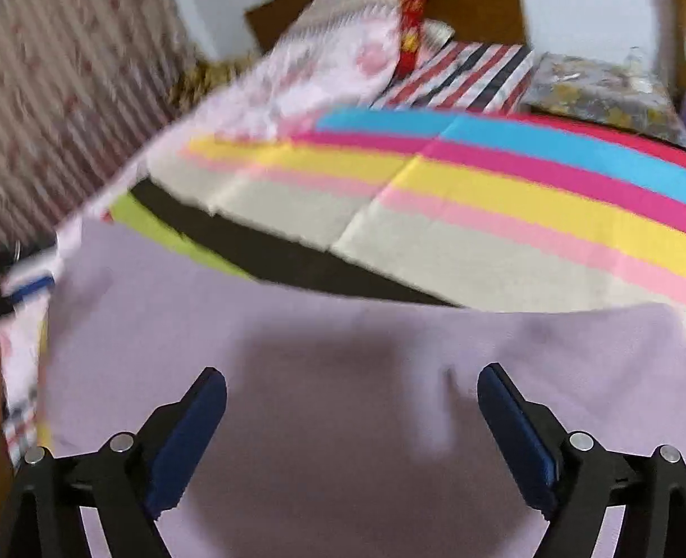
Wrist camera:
Q1. Estimate how far from the lens the red pillow at [412, 2] is.
A1. 36.1 in.

Q2. The pink floral quilt at [328, 59] nearer to the lens than the spot at [360, 328]? Return a boolean.
A2. False

Q3. From this vantage point, how far off is the striped pillow at [463, 70]?
A3. 36.0 in.

Q4. How far away does the spot at [645, 229] sit from the point where this was shot?
A4. 6.1 in.

Q5. Next: the spot at [519, 60] or the spot at [305, 35], which is closer to the camera?
A5. The spot at [519, 60].

Q6. Which one is less deep in the scene, the spot at [291, 279] or the pants at [352, 414]?
A6. The pants at [352, 414].

